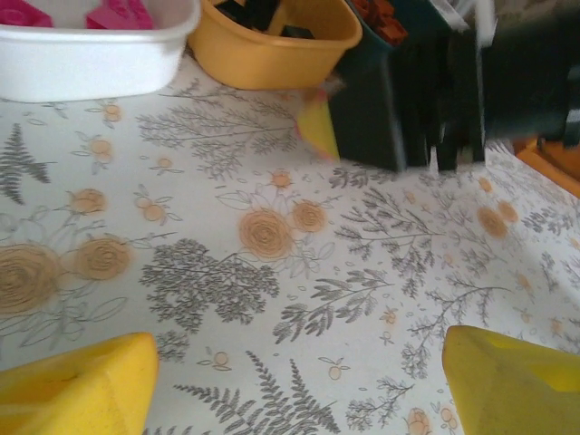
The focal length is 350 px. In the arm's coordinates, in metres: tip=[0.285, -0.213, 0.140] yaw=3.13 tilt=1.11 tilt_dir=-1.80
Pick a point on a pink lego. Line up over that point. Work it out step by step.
Pink lego: pixel (136, 17)
Going straight down, the gripper lands at: (208, 407)
Error right in the image: about -0.103 m
Error up in the image: about 0.275 m
Image right, in the arm's axes = (cos(yaw), sin(yaw)) = (cos(3.13), sin(3.13)) = (-1.000, 0.012)
Image up, in the arm's axes = (-sin(yaw), cos(yaw)) = (-0.012, -1.000)
Move = error right * image right + error up * image up = -0.103 * (-1.000, 0.012) + 0.275 * (-0.012, -1.000) = (0.100, -0.276) m
Goal = tip + move = (0.285, -0.213) + (0.100, -0.276) = (0.385, -0.489) m
Length of the move = sqrt(0.100^2 + (-0.276)^2) = 0.294 m
Lined up already (within 0.02 m)? 0.294 >= 0.02, so no
